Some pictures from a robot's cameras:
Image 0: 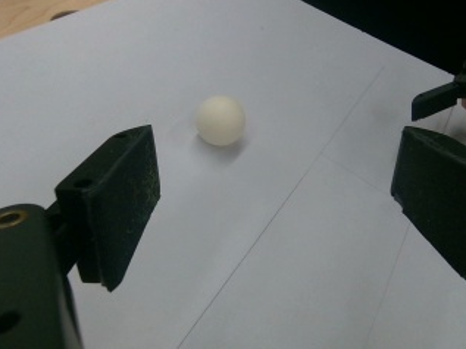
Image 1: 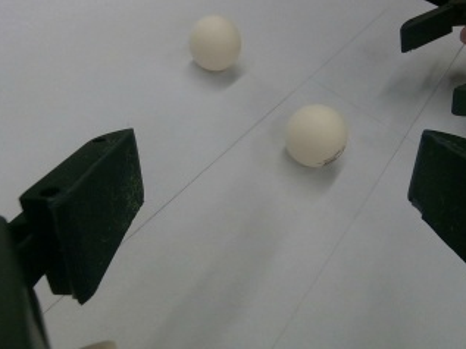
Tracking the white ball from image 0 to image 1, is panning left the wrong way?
yes

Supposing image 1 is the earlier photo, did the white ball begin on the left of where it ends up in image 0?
no

